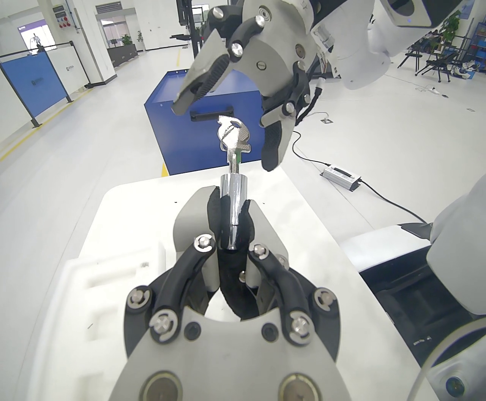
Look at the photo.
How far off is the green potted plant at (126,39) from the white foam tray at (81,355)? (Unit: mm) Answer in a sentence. distance from the white foam tray at (81,355) to the green potted plant at (126,39) is roughly 7951mm
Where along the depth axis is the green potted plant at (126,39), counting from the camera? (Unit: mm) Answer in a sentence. The range from the camera to the green potted plant at (126,39) is 5262mm.
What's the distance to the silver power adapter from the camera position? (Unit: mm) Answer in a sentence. The range from the camera to the silver power adapter is 1382mm.
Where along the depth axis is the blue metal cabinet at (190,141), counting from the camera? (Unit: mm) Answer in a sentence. From where the picture was taken, the blue metal cabinet at (190,141) is about 637mm away.
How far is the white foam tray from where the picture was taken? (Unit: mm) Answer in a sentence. The depth of the white foam tray is 254mm.
